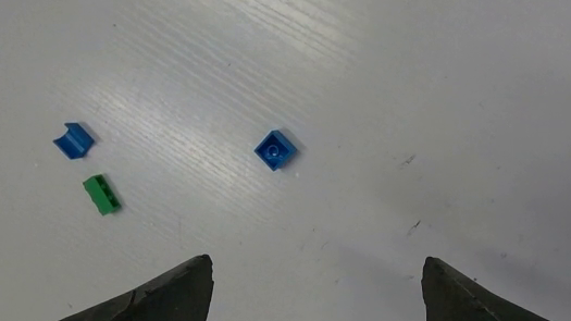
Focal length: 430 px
sideways alignment to the small blue brick at <276, 149> = Left by 2.5 centimeters
the small green brick at <96, 185> left/right of gripper = Left
tool tip to the small green brick at <96, 185> along axis = 9.8 centimeters
remaining stroke from the jaw tips to the small blue brick at <276, 149> = 9.4 centimeters
